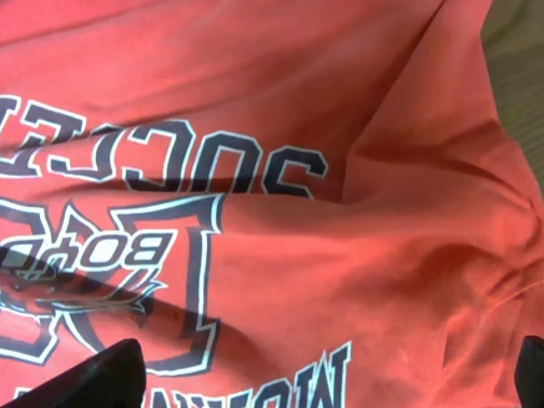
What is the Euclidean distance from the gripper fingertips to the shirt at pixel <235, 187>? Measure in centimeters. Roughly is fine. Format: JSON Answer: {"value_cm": 13}
